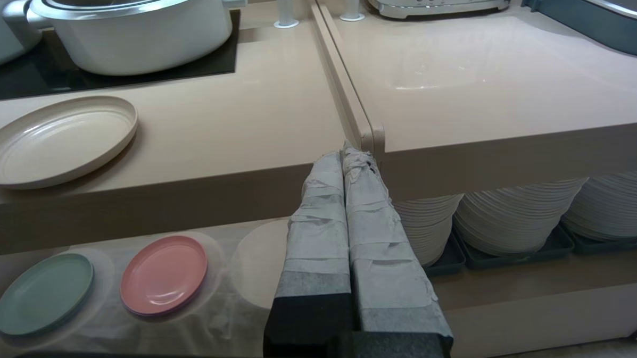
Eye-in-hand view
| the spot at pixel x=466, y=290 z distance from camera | 77.9cm. |
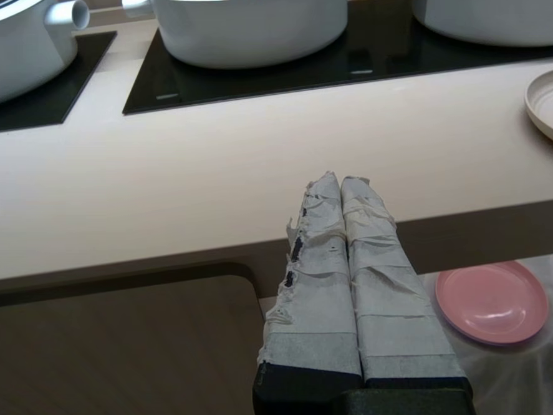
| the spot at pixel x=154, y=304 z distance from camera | 40.1cm. |
